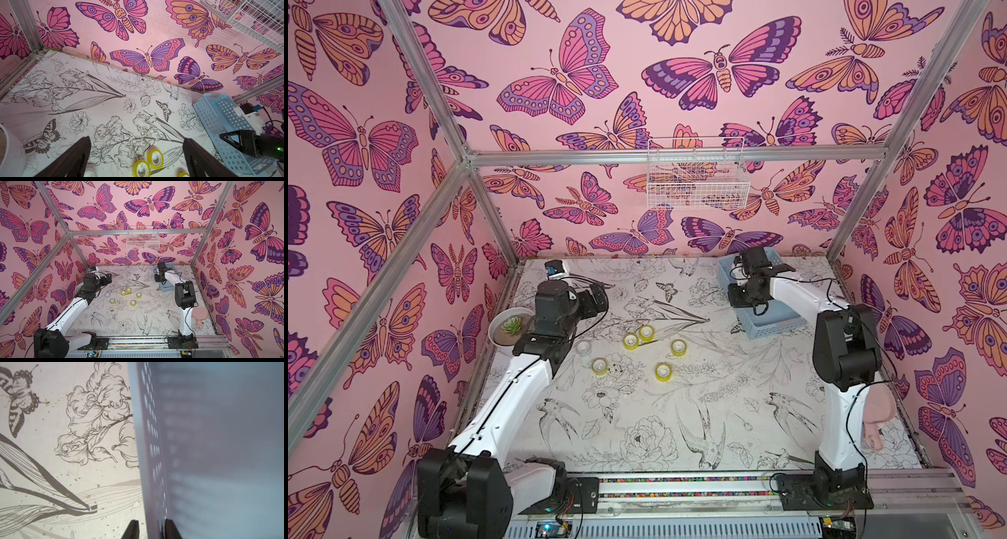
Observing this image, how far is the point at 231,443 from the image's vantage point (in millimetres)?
136

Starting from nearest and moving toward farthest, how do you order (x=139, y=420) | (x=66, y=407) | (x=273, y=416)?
(x=139, y=420) → (x=273, y=416) → (x=66, y=407)

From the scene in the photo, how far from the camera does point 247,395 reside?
0.135m

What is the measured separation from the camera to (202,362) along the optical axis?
0.144 metres

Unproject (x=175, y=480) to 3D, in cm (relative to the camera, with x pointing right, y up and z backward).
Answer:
(3.9, -3.3, -14.6)

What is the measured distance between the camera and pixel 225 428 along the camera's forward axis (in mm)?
138

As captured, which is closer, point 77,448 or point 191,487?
point 191,487

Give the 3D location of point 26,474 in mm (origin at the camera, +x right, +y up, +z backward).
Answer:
(-155, -31, -182)

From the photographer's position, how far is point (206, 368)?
14.3cm

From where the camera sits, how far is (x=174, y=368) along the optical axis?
150 mm

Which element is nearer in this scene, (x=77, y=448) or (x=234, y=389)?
(x=234, y=389)

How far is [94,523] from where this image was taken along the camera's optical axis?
0.163m

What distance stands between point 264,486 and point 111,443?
181 mm

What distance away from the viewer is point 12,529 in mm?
184

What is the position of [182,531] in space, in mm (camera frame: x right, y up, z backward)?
(48, -89, -143)

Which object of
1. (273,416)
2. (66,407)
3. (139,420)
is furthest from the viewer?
(66,407)

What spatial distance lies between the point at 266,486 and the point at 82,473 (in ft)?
0.708

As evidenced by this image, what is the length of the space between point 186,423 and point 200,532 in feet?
0.393

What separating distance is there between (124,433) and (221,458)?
0.116 m

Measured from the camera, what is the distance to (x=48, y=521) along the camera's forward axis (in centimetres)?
17.5

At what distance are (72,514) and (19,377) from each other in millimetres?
184

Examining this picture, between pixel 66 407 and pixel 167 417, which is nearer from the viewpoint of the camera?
pixel 167 417

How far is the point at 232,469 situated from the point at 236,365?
0.108 meters
